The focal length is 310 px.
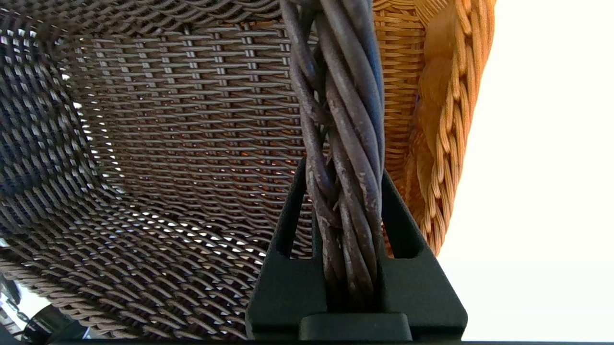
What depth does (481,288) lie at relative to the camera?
0.35 m

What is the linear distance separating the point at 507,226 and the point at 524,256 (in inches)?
1.47

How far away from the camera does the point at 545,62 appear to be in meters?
0.25

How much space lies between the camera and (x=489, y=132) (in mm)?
290

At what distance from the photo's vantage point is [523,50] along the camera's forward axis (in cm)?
25.4

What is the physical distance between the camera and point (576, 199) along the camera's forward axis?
279mm

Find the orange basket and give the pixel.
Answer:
(431, 119)

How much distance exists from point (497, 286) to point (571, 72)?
0.23 meters

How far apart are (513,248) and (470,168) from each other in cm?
9.7

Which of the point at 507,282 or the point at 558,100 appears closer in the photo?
the point at 558,100

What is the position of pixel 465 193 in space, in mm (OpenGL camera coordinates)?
(164, -22, -324)

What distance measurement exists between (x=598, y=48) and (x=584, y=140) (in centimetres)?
7.3

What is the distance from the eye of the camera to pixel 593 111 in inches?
9.78

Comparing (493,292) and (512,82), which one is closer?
(512,82)

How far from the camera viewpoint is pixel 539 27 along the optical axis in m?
0.24

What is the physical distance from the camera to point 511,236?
0.32 meters

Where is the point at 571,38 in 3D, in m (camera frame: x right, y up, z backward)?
(0.204, 0.104, -0.239)

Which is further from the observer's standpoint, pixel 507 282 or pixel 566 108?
pixel 507 282
